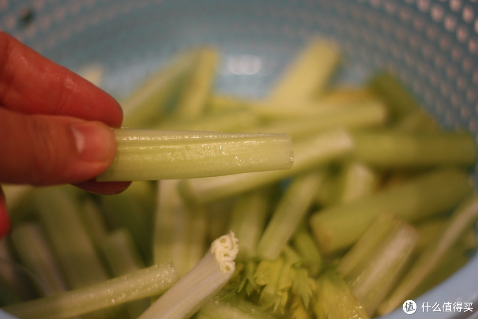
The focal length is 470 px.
How far does the camera sit from the white celery end @ (225, 251)? I need it in mm. Roughly is fine. Return JSON.

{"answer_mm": 132}

What is the maximum extent of the white celery end @ (225, 251)? I need it in mm. Roughly is fine. Return JSON.

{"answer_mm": 12}

From this photo, how wide is the green vegetable @ (194, 154)? I need it in mm. Roughly is fine. Return JSON.

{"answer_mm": 13}

the depth at the green vegetable @ (194, 154)? I need it in mm. Roughly is fine. Return JSON.

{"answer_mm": 136}

